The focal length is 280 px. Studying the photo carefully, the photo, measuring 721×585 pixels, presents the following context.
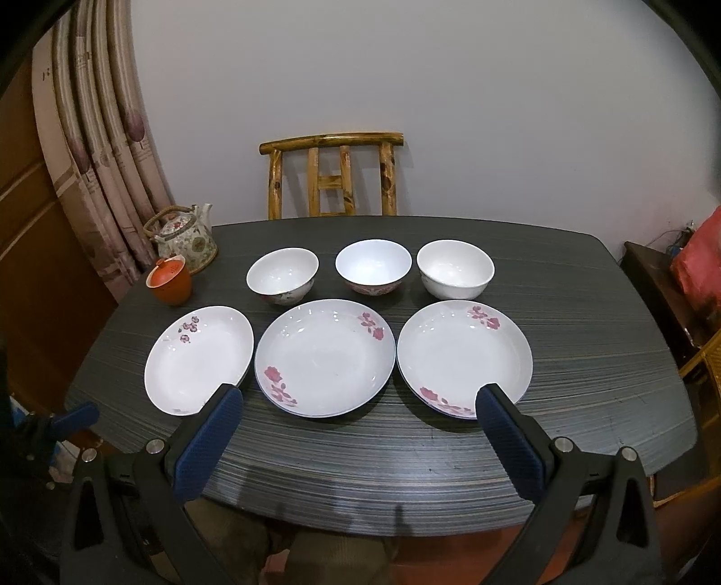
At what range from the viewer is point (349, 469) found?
25.3cm

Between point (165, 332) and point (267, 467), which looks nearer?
point (267, 467)

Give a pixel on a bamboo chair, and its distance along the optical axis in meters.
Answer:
(333, 175), 0.746 meters

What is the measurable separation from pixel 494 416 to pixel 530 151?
79.8cm

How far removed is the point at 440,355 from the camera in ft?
1.112

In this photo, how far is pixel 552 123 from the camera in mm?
496

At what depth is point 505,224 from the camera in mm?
577

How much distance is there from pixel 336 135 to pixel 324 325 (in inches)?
22.16

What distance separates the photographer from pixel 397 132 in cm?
63.3

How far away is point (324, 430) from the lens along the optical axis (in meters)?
0.288

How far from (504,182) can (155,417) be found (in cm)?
95.1

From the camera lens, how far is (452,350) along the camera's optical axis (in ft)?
1.121

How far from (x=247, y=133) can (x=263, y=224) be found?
1.138 ft

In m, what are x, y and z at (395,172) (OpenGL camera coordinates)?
(0.102, 0.376, -0.726)

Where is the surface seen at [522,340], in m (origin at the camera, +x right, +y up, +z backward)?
(0.210, -0.047, -0.313)

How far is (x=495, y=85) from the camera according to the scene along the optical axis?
0.476 metres

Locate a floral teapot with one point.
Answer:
[184, 238]

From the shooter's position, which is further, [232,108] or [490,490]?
[232,108]

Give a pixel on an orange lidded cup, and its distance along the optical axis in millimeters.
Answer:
(171, 281), 407 millimeters

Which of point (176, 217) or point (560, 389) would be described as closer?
point (560, 389)
